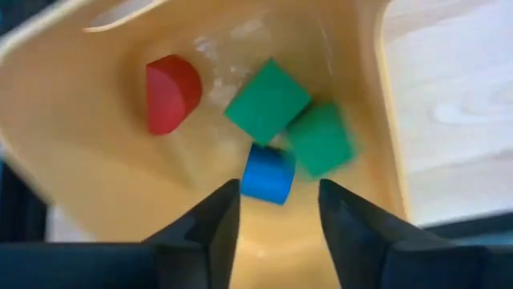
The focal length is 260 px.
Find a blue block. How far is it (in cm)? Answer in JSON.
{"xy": [268, 174], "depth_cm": 14.8}
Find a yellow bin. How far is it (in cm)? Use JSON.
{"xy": [97, 193], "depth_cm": 12.6}
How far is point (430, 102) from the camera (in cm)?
15.3
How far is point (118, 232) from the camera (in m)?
0.132
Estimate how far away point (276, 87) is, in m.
0.127
